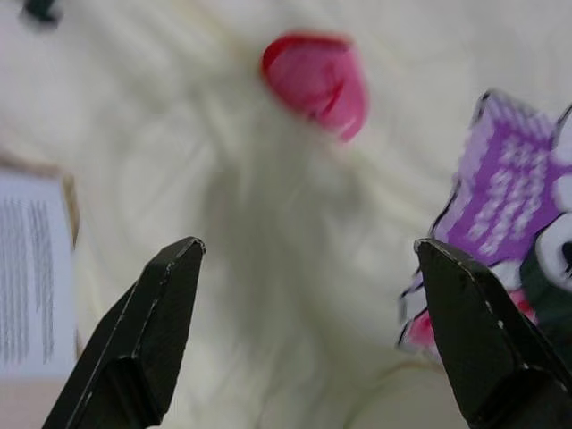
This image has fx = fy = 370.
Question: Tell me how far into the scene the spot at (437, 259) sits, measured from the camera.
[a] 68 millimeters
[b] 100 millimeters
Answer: [b] 100 millimeters

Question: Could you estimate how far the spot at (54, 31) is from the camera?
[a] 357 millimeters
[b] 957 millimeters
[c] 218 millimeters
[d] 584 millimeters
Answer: [c] 218 millimeters

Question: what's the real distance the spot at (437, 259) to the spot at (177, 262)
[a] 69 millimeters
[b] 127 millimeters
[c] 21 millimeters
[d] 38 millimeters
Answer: [a] 69 millimeters

